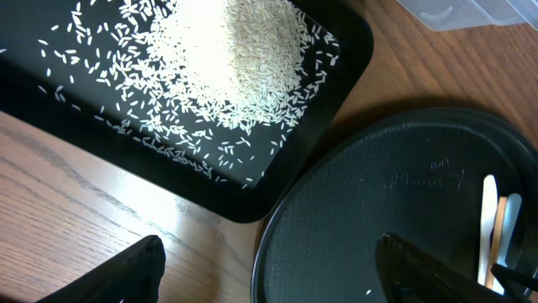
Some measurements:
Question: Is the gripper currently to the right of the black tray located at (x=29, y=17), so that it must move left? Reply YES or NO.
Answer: YES

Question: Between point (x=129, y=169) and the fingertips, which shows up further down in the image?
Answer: the fingertips

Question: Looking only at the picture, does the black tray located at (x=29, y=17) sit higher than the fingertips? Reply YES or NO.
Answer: YES

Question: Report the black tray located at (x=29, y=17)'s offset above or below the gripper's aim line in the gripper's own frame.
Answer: up 73 millimetres

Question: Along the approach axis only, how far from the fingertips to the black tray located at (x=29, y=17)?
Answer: approx. 149 millimetres

